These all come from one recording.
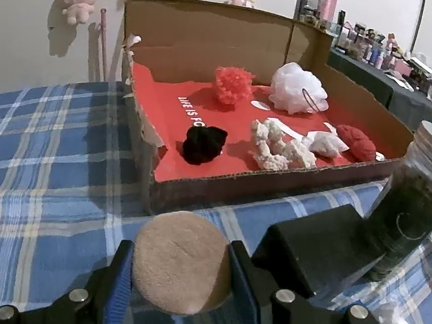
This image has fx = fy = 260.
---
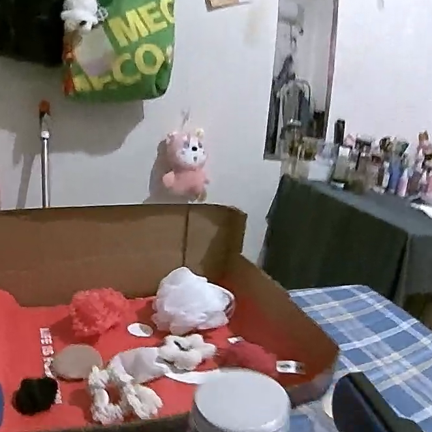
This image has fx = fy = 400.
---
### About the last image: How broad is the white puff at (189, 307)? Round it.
I'd put it at 10 cm.

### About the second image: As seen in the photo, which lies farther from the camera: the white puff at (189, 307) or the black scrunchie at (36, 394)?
The white puff is farther.

